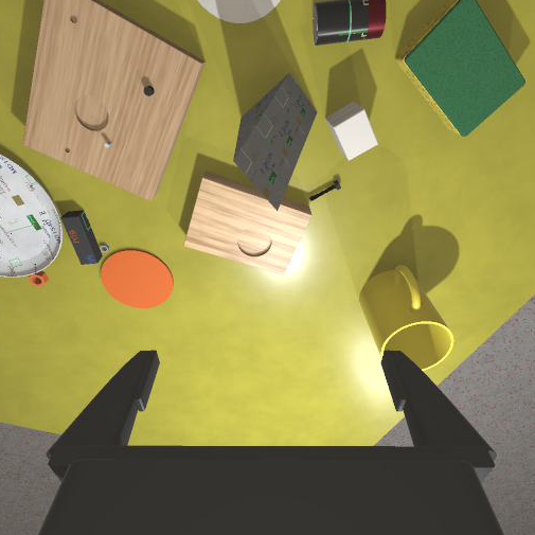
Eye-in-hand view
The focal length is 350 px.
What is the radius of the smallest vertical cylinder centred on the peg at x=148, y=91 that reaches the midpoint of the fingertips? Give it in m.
0.127 m.
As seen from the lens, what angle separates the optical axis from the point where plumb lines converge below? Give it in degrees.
33 degrees.
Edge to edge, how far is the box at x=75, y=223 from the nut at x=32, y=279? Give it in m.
0.068 m.
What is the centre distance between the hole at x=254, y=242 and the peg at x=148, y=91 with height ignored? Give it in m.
0.197 m.
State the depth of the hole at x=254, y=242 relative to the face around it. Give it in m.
0.005 m.
